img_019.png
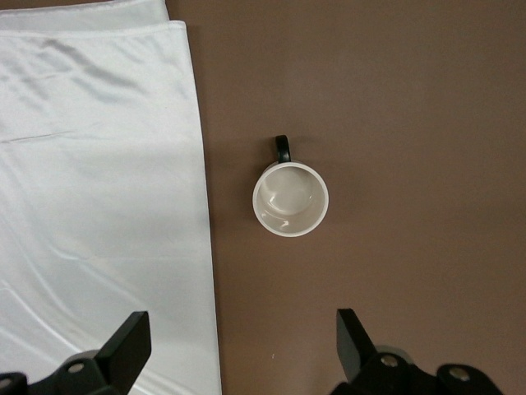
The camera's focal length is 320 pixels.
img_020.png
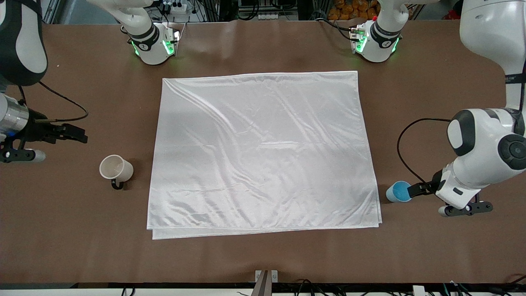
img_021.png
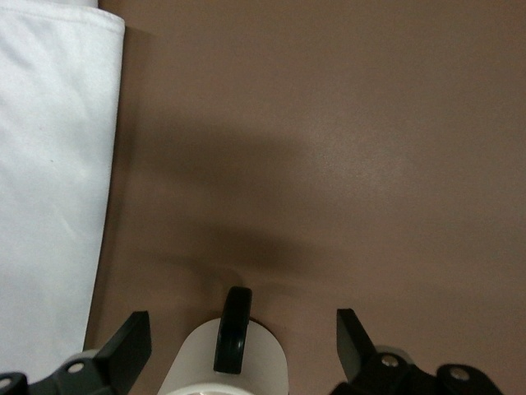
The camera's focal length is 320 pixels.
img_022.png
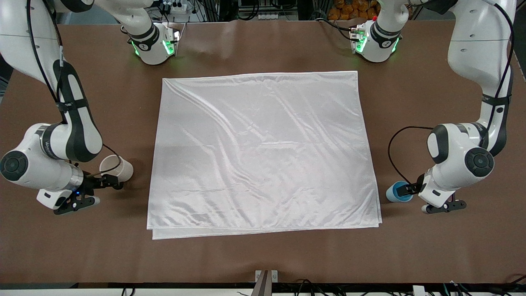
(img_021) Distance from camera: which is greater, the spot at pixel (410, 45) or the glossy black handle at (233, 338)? spot at pixel (410, 45)
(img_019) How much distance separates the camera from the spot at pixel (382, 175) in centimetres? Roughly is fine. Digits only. 47
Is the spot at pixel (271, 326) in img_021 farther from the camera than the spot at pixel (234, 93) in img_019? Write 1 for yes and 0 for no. 0
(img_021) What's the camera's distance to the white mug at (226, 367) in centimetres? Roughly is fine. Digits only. 18
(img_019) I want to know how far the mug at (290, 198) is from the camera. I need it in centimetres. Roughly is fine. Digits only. 48
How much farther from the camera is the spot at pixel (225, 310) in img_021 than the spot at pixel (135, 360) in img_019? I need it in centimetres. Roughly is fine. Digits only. 7
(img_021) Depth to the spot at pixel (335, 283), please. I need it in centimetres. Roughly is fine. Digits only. 25
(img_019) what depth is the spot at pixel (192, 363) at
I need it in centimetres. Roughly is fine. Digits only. 55
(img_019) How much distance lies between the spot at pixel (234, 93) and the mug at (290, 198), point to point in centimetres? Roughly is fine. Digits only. 17
